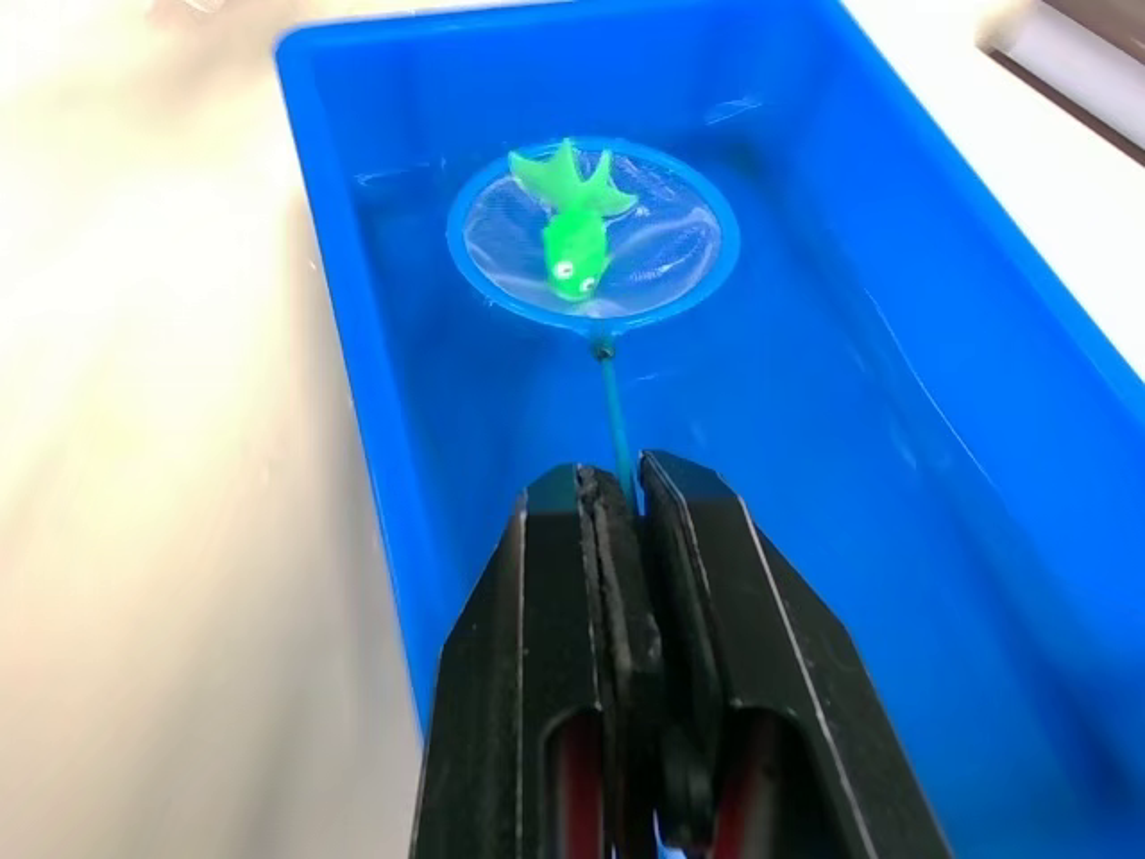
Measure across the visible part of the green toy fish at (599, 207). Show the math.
Real span ≈ 2.6 cm
Edge pixels: (543, 227), (633, 196)
Apparent span = √((633 − 543)² + (227 − 196)²) = 95 px
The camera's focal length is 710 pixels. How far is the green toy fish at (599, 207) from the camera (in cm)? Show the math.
Depth = focal length × real span ÷ apparent span = 710 × 2.6 ÷ 95 = 19.4 cm
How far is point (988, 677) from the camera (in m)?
0.189
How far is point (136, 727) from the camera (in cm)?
17.4
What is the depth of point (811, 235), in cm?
25.8
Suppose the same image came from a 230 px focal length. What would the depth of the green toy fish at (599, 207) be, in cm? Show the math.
Depth = focal length × real span ÷ apparent span = 230 × 2.6 ÷ 95 = 6.3 cm
